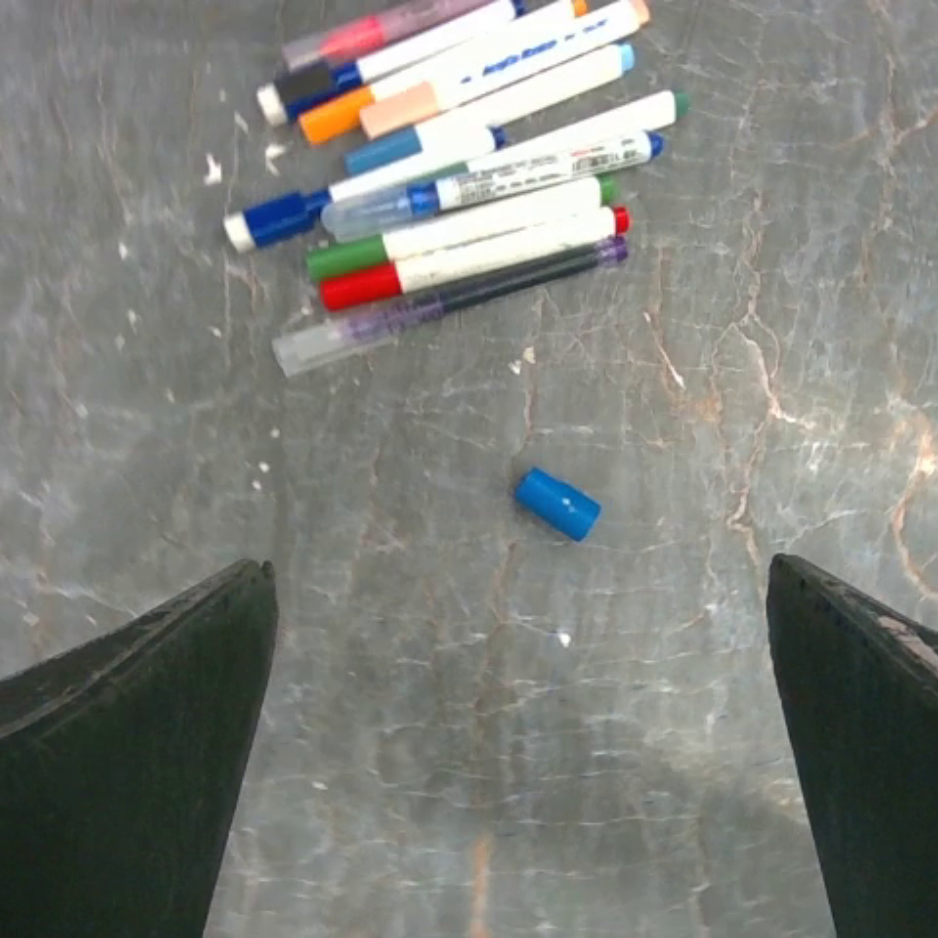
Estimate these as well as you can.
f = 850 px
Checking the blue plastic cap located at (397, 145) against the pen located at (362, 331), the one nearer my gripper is the pen.
